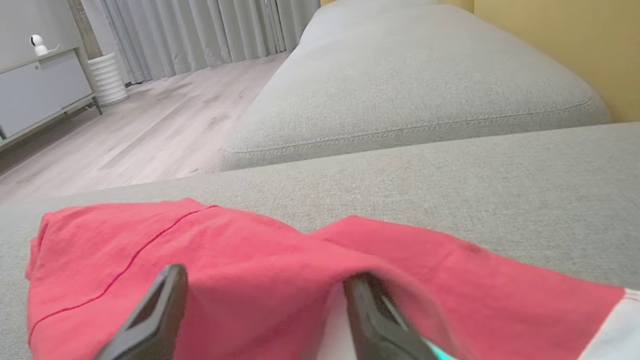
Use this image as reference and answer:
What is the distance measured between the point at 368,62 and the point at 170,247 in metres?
0.661

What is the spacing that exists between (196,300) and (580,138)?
36.4 centimetres

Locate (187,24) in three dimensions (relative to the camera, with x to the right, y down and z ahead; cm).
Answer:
(-119.7, -139.2, 360.8)

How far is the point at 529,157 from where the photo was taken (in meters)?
0.338

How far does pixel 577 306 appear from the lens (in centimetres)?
16.4

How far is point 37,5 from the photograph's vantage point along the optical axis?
278.0cm

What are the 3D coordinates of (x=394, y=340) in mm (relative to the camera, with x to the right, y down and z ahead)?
(15, 33, 78)

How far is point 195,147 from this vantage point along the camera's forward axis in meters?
1.743

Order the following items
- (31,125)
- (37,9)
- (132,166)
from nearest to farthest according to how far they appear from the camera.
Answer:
(132,166) → (31,125) → (37,9)

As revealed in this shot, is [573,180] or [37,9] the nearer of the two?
[573,180]

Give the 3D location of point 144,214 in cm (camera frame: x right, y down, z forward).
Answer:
(-10.3, 1.9, 21.8)

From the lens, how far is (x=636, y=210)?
0.252 m

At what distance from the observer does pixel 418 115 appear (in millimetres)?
580

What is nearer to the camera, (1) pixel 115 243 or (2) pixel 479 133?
(1) pixel 115 243

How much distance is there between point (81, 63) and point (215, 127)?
1524 millimetres

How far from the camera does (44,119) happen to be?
2302 millimetres

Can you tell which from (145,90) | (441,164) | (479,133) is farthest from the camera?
(145,90)

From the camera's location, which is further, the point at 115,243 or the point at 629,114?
the point at 629,114

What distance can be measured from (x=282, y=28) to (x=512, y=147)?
3.504m

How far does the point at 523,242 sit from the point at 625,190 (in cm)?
9.1

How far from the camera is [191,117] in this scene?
224.0 cm

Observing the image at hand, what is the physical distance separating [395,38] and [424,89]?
1.276 ft

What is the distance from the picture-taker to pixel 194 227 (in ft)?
0.652
